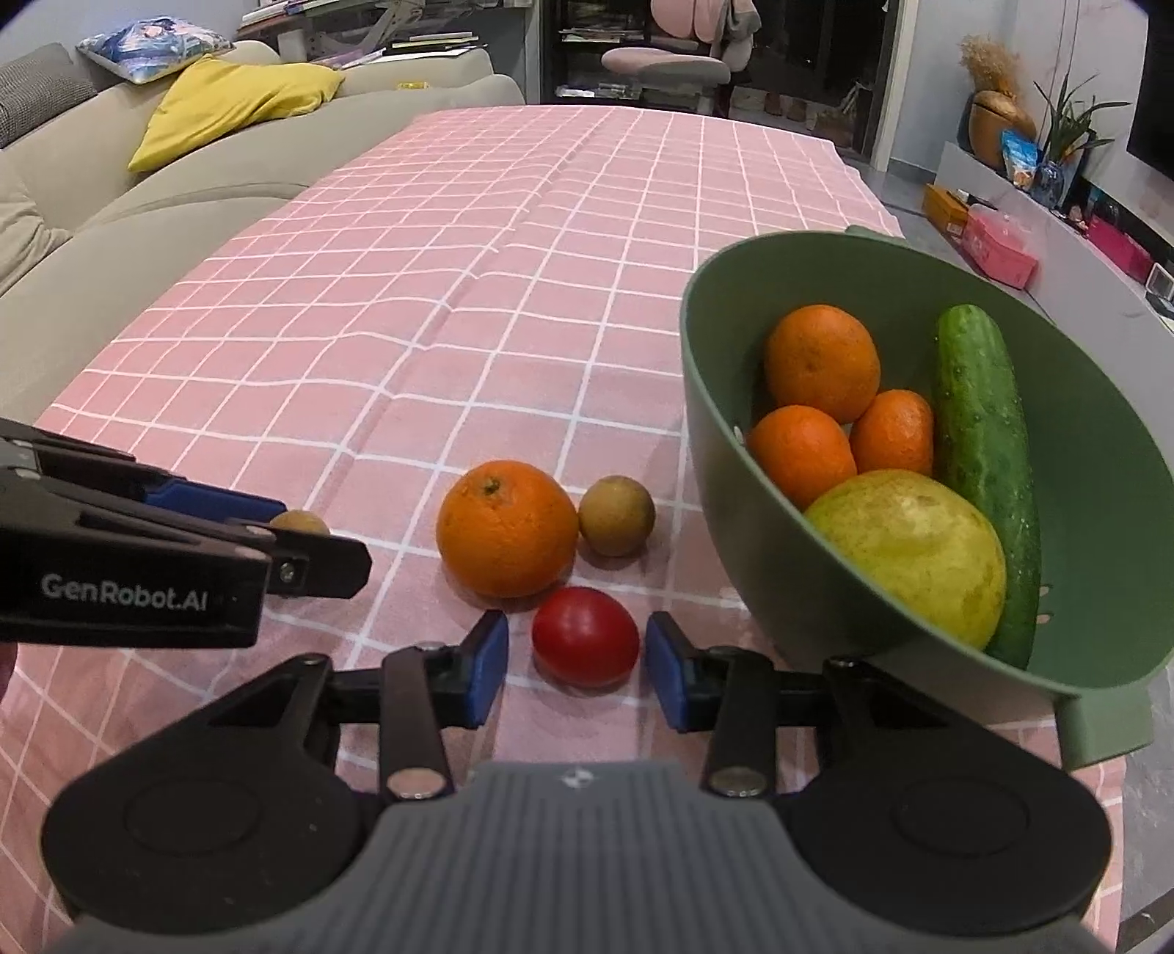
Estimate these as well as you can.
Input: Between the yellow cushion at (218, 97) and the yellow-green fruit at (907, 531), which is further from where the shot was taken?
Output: The yellow cushion.
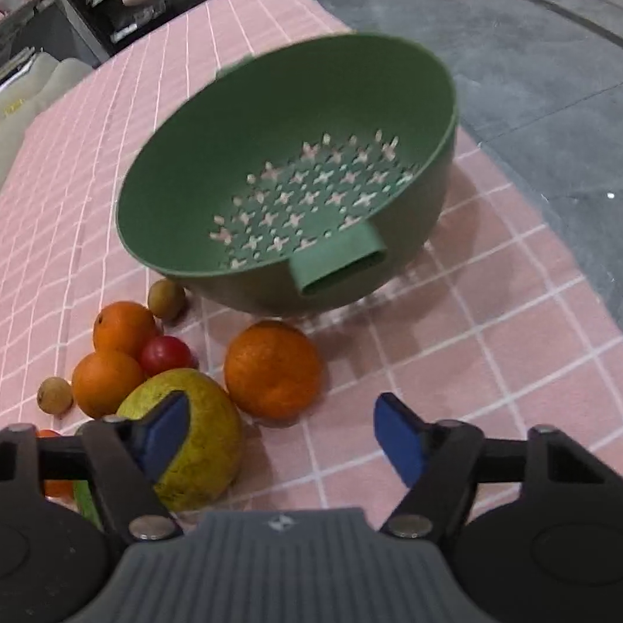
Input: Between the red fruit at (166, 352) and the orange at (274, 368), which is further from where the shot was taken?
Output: The red fruit.
